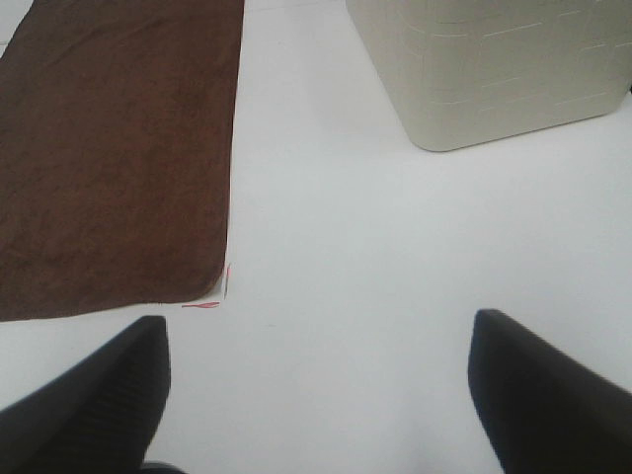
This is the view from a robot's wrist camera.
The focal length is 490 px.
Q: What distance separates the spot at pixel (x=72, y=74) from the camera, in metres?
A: 0.617 metres
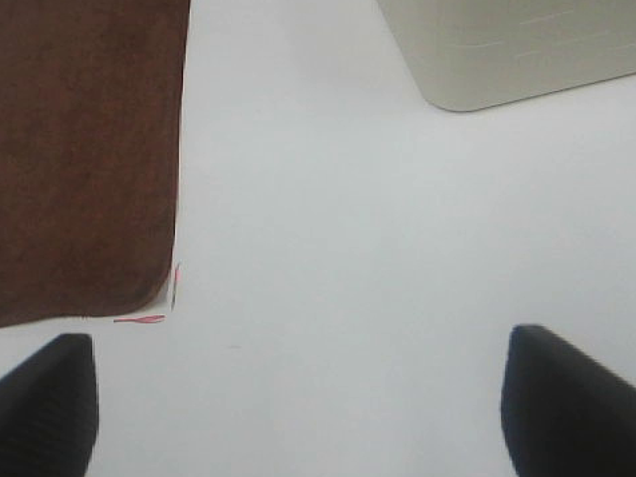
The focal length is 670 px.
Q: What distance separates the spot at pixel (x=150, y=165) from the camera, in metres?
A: 0.474 metres
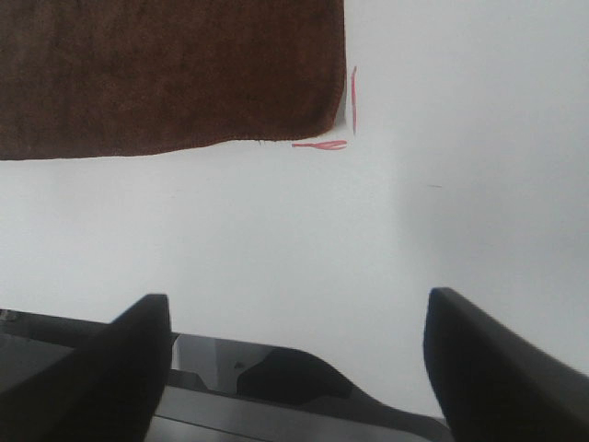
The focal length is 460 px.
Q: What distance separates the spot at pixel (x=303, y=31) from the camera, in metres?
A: 0.249 metres
